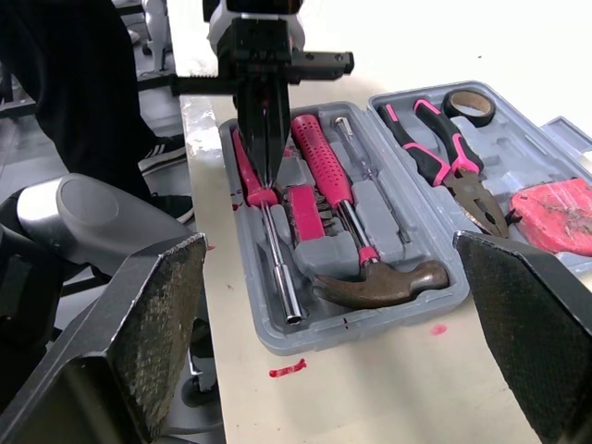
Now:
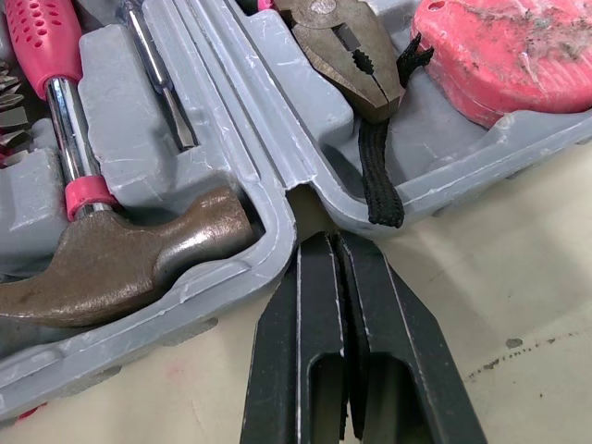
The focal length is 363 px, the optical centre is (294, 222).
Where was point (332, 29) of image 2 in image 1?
[474, 200]
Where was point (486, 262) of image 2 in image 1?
hidden
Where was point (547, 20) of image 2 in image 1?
[577, 214]
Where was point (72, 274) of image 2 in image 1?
[376, 284]
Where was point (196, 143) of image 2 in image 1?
[411, 241]
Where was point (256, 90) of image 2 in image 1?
[443, 222]
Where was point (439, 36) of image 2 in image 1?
[526, 212]
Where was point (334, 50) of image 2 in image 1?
[475, 210]
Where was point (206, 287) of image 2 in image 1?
[436, 297]
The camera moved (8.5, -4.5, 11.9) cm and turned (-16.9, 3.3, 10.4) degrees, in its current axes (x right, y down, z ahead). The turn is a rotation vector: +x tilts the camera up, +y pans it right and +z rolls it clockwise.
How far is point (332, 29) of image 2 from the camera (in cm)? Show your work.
Same point in image 1: (474, 200)
Lens distortion: small
Corrected for the turn = (474, 200) rotated by (16.9, -3.3, -10.4) degrees = (444, 57)
Parallax in x = 444 - 332 = 112 px
Pixels from centre = 444 - 294 = 150 px
Depth = (focal length * move right - pixels from centre * move ahead) / parallax = (363 * 8.5 - 150 * 11.9) / 112 = (3085.5 - 1785) / 112 = 1300.5 / 112 = 11.6 cm
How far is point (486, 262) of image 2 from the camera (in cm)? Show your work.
Same point in image 1: hidden, so can't triangulate
Depth by eye: about 9.5 cm
